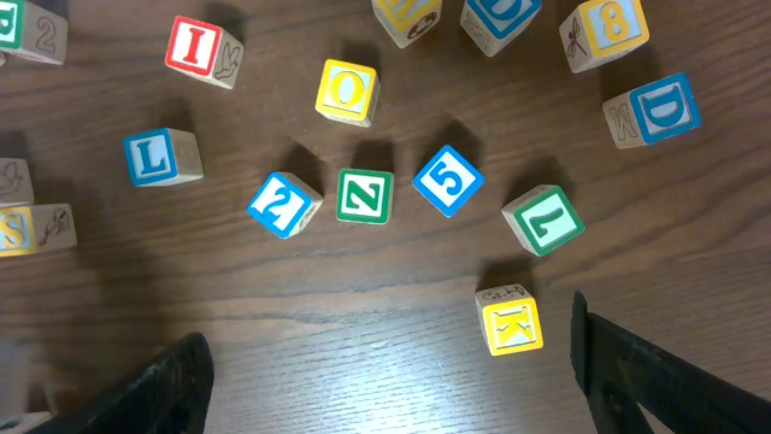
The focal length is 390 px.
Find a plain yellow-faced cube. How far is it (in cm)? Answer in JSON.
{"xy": [349, 89], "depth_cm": 21.9}
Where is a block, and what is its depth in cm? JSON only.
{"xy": [162, 150], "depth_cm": 23.1}
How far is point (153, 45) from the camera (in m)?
0.257
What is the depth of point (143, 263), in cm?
27.0
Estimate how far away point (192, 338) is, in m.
0.090
